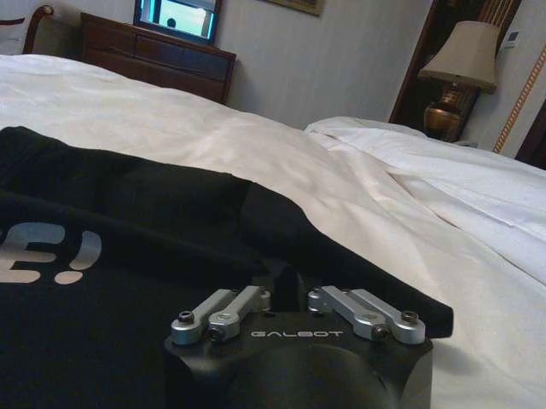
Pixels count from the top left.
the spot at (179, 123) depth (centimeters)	62.9
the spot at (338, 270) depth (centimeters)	22.4
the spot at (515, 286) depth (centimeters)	32.6
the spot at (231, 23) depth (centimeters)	292.5
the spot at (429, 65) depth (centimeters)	196.4
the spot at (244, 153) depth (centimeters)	50.4
